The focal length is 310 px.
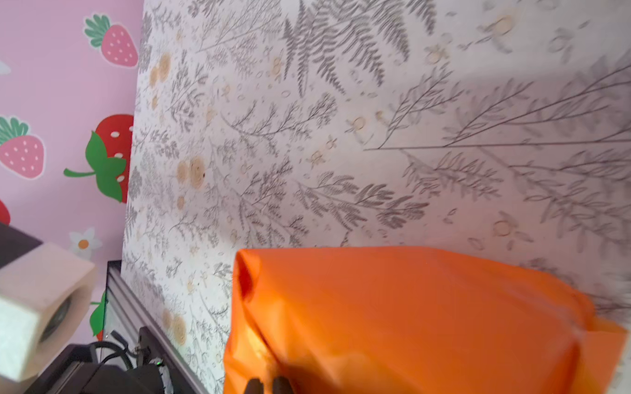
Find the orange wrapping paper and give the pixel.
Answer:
[407,334]

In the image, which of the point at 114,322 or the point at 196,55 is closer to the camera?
the point at 196,55

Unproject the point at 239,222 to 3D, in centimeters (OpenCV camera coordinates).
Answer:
(-8.1, 2.6, 32.1)

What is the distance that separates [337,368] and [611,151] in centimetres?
15.4

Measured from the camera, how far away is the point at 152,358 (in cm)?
43.2

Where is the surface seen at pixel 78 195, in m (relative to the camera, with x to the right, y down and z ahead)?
(-0.453, -0.004, 0.535)

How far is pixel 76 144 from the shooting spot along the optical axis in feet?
1.705

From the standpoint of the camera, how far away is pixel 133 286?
0.510m

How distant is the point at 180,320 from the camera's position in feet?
1.290

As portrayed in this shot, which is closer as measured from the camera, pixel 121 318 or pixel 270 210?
pixel 270 210

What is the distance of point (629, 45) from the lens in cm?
15.7

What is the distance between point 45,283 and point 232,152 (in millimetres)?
261

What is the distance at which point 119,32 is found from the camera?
0.544 metres

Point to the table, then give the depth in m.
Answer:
[359, 93], 0.238 m

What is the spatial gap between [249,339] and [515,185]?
15.3 centimetres

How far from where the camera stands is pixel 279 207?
284 mm

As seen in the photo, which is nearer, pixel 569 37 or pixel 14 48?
pixel 569 37

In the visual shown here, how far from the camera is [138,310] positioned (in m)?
0.489

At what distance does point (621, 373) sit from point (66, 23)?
72.3cm
